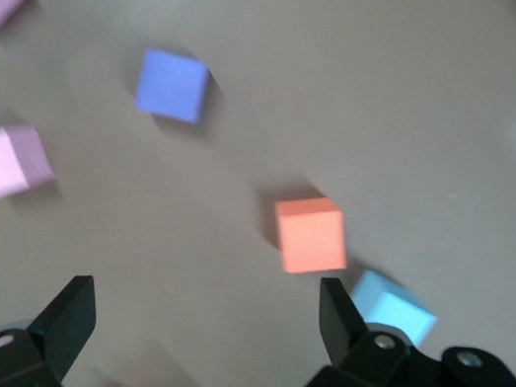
the purple block at (172,86) approach depth from the jaw tips:
9.0 inches
the orange block at (312,235) offset left or right of the jaws:
right: 3.7 inches
distance from camera to the orange block at (312,235):
15.5 inches
gripper lateral delta to the purple block at (172,86):
left: 1.9 inches
Up/down (gripper camera) from the gripper's centerline to the purple block at (172,86):
up
